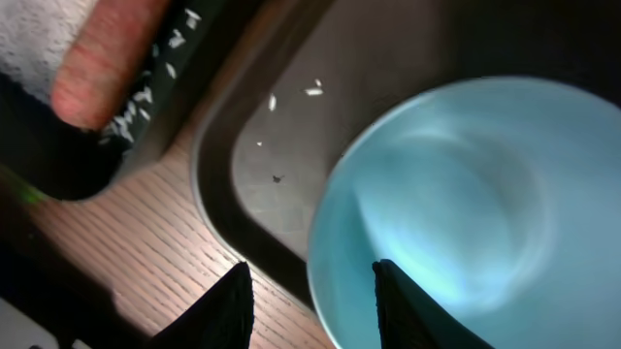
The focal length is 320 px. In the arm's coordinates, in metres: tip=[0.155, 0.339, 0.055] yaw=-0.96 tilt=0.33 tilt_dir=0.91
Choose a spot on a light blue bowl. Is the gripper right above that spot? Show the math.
Light blue bowl: pixel (473, 195)
Spot straight below the gripper: (312, 266)
Error right in the picture ≈ 0.067 m
Error up in the picture ≈ 0.021 m
Picture right, in the arm's axes = (cos(yaw), sin(yaw)) = (cos(-0.96), sin(-0.96)) = (0.574, -0.819)
Picture up, in the arm's axes = (-sin(yaw), cos(yaw)) = (0.819, 0.574)
Move = error right × picture right + error up × picture up = 0.067 × (0.574, -0.819) + 0.021 × (0.819, 0.574) = (0.056, -0.043) m
Target = tip + move = (0.155, 0.339) + (0.056, -0.043) = (0.211, 0.296) m
Length of the move = √(0.056² + (-0.043)²) = 0.071 m
Lined up (within 0.02 m)? 0.071 ≥ 0.02, so no
